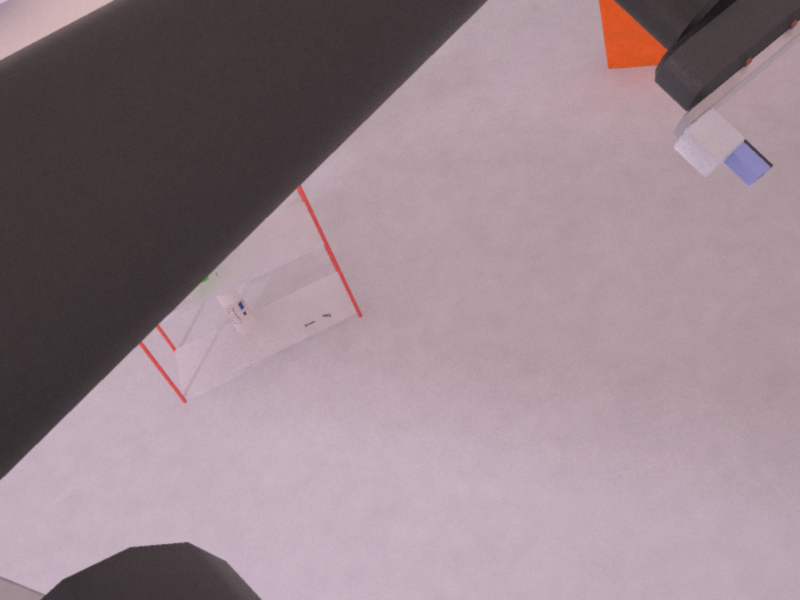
### Point column 167, row 596 is how far from the camera?
0.23 m

### Check whether the distance from the camera to point column 32, row 451 exceeds 0.94 m.
yep

### Is it point column 723, row 49 or point column 127, row 503 that's farther from the camera?
point column 127, row 503

### How far does point column 605, row 254 lie from the point of view of this shot?
2.02 m

### Can you measure point column 667, row 69 to point column 605, row 448?
1.30 m

### What depth would a depth sensor at the camera report for point column 667, row 69?
0.40 m

### How far from the camera would you say point column 605, row 448 is?
1.59 m

